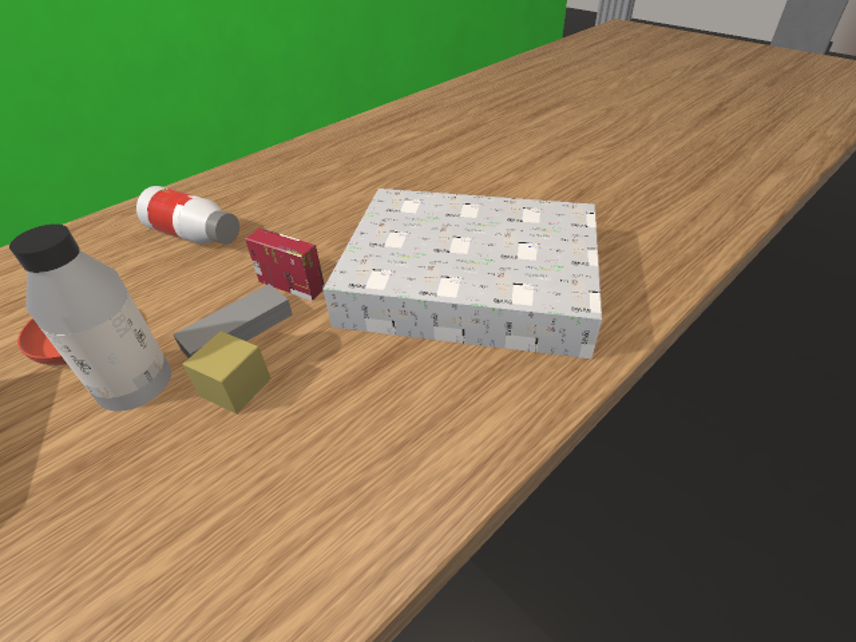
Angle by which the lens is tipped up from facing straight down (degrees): 47°
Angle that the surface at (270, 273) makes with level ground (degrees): 90°
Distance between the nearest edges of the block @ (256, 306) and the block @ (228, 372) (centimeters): 1.5 cm
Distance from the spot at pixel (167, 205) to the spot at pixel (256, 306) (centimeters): 16.6 cm
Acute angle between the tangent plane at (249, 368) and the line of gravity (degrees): 0°
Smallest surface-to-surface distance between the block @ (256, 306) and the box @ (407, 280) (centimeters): 3.8 cm
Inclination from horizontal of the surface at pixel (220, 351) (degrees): 0°
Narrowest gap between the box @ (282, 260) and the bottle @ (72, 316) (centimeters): 10.5 cm
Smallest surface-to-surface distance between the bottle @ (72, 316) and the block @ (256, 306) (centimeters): 1.3 cm
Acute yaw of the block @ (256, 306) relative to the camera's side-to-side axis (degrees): 44°
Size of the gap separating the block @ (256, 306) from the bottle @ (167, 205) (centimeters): 9.1 cm
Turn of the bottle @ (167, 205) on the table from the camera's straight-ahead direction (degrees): 61°
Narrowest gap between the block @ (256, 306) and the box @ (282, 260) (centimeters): 1.2 cm
